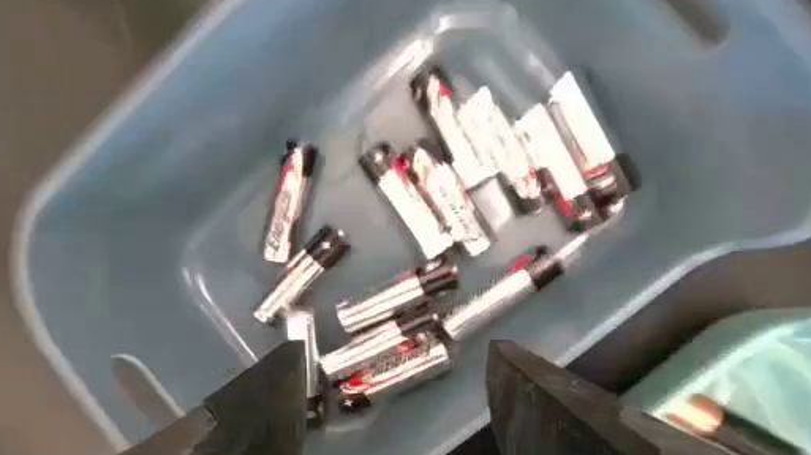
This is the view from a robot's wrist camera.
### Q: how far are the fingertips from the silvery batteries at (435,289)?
The silvery batteries at (435,289) is located 84 millimetres from the end effector's fingertips.

